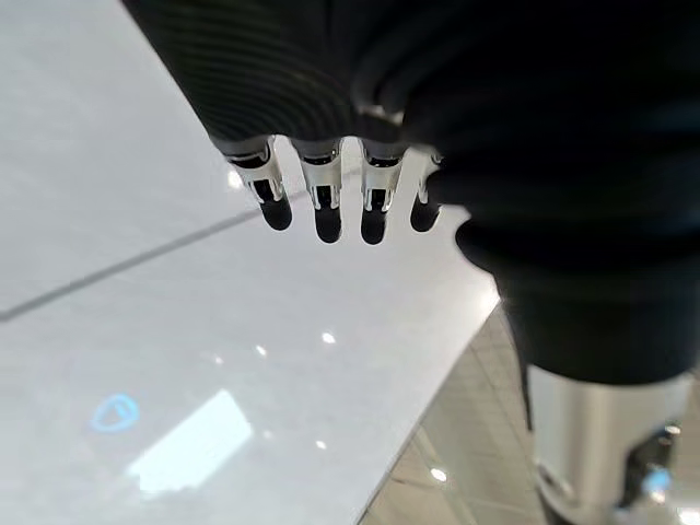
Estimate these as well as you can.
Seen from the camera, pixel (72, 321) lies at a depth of 41 cm.
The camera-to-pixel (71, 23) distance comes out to 41 cm.
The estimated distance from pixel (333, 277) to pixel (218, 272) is 22 cm.
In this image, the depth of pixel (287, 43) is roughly 6 cm.
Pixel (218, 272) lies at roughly 52 cm from the camera.
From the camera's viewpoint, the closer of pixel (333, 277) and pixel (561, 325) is pixel (561, 325).
